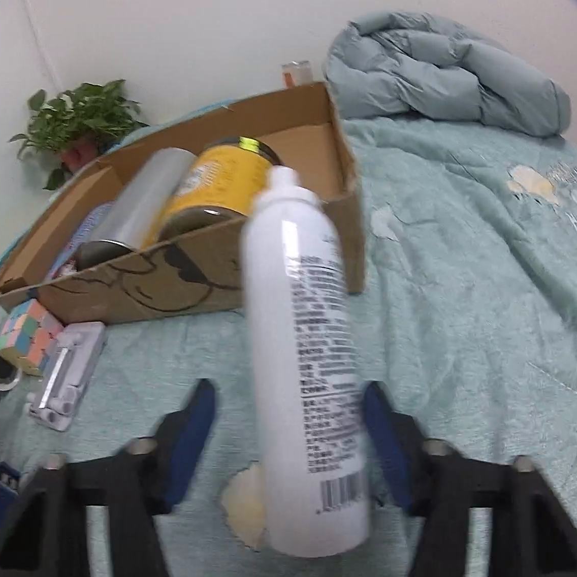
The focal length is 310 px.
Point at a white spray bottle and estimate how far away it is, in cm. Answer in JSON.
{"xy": [306, 337], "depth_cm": 11.1}
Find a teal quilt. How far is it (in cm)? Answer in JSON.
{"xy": [514, 307], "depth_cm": 16.9}
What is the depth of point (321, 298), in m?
0.116
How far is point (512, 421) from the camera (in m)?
0.124
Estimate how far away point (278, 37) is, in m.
0.696
